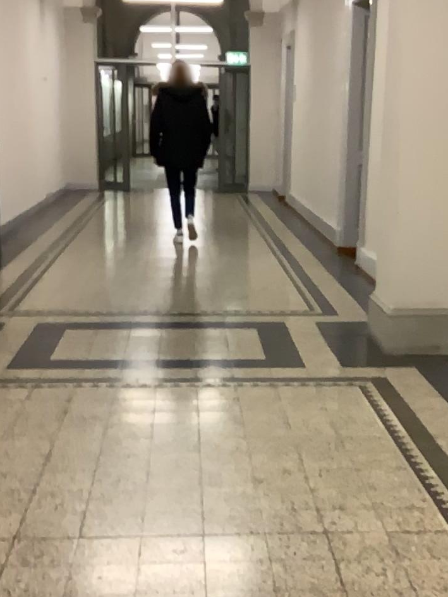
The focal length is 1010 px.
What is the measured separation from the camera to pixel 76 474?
3.76 meters

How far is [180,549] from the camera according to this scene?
312 centimetres

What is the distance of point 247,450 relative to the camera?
405 cm

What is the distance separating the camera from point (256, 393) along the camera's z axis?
4.83 metres

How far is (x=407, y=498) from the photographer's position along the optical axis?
355 centimetres

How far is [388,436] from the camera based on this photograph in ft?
13.8

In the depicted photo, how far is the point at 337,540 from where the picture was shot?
320 centimetres

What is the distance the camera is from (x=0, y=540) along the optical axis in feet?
10.4
